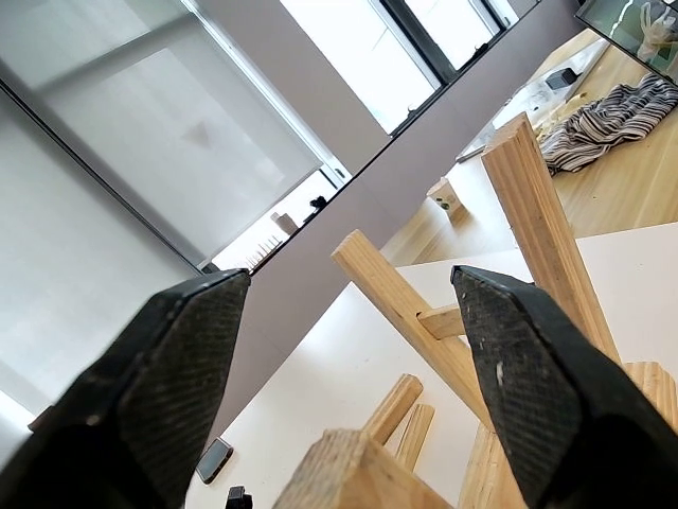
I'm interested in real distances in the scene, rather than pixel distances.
The spot at 389,308 and the spot at 491,173 sit about 141 mm from each other.
The spot at 488,326 and the spot at 514,226 sit about 113 mm from each other.
The spot at 162,303 and the spot at 464,296 sit about 79 mm from each other.
The distance between the lens and the spot at 389,308 is 271 mm.
When the spot at 491,173 and the spot at 449,315 are compared by distance to the camera, the closer is the spot at 491,173.
